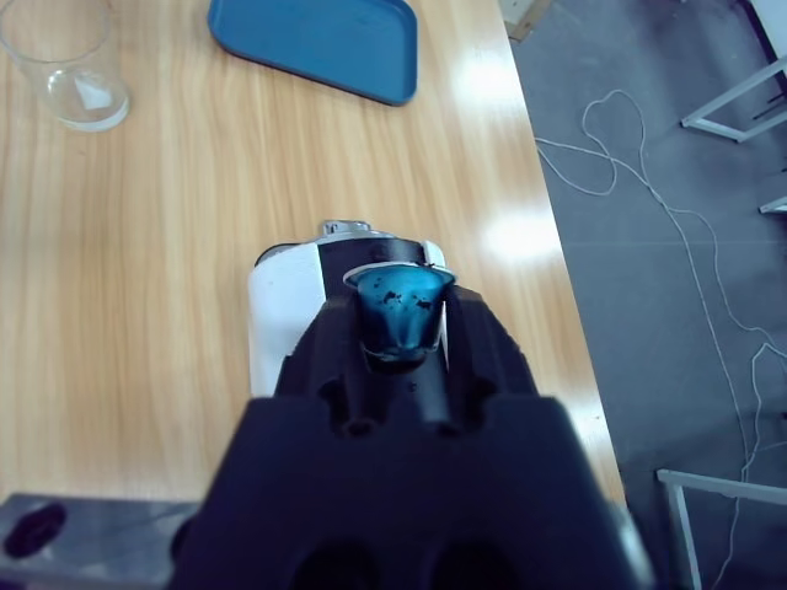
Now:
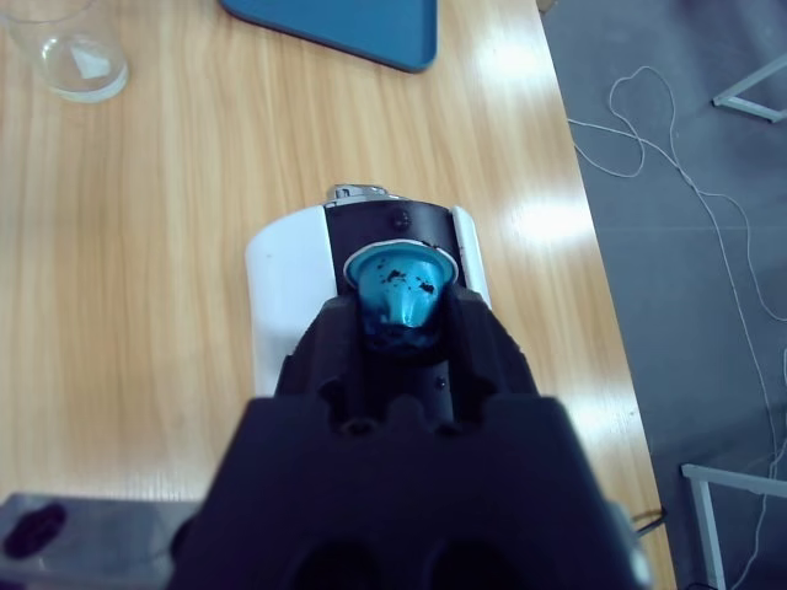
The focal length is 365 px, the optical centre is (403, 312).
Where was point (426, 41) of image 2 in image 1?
[407, 77]
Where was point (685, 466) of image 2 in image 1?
[660, 471]
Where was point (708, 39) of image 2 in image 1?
[677, 64]
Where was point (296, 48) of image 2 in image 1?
[287, 83]
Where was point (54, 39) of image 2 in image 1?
[59, 71]
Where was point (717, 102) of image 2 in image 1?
[685, 124]
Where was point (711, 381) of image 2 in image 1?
[682, 389]
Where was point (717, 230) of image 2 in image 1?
[686, 245]
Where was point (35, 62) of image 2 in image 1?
[40, 92]
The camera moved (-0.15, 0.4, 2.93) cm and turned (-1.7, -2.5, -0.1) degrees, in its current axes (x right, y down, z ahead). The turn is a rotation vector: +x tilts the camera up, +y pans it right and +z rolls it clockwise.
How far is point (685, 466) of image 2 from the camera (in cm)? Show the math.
In image 1: (660, 471)
Lens distortion: small
Without the rotation = (660, 471) rotated by (1.7, 2.5, 0.1) degrees = (681, 464)
Shift in x = 681 - 685 = -4 px, too small to triangulate
Depth by eye ~ 146.6 cm
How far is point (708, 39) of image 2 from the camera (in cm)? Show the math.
In image 1: (677, 64)
Lens distortion: too large to triangulate
Depth by eye ~ 223.1 cm
